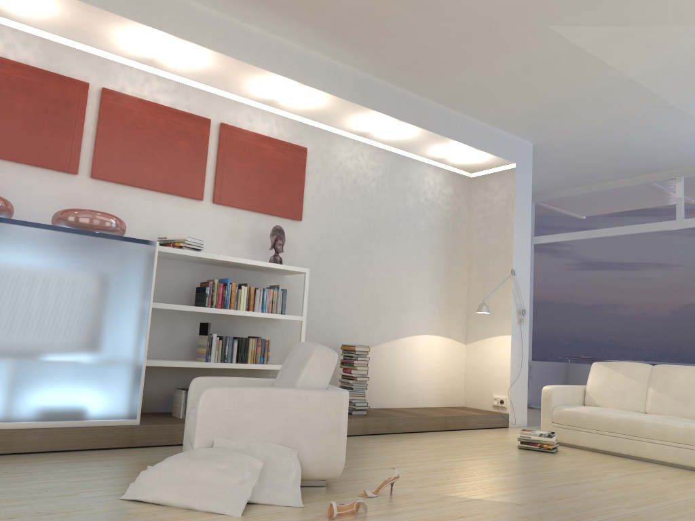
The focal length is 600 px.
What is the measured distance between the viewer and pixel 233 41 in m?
5.20

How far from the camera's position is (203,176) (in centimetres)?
566

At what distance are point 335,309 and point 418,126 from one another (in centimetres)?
218

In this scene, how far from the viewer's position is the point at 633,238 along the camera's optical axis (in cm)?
1313

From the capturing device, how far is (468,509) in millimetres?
3329

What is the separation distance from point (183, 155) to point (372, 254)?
95.9 inches

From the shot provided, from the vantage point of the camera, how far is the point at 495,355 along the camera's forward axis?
740 cm

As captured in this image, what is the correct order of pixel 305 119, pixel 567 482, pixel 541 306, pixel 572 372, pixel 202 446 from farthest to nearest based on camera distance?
pixel 541 306
pixel 572 372
pixel 305 119
pixel 567 482
pixel 202 446

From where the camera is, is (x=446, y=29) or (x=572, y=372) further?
(x=572, y=372)

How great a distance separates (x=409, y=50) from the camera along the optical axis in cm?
556

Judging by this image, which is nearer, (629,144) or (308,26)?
(308,26)

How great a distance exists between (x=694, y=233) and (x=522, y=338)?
306 inches

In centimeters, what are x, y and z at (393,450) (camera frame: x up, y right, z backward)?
(-160, 39, -508)

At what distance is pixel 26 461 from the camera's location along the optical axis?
380cm

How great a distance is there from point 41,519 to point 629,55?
18.4 feet

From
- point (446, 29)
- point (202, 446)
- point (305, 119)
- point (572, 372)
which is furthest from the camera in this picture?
point (572, 372)

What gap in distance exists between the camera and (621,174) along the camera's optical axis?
8835 mm

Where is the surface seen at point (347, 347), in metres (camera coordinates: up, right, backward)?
(-0.90, 0.00, -6.21)

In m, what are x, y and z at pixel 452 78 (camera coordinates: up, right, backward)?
(1.84, 1.06, -6.08)

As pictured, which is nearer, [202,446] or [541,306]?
[202,446]

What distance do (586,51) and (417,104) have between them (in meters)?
1.80

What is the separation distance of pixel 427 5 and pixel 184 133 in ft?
8.01

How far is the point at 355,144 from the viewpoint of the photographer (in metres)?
6.88
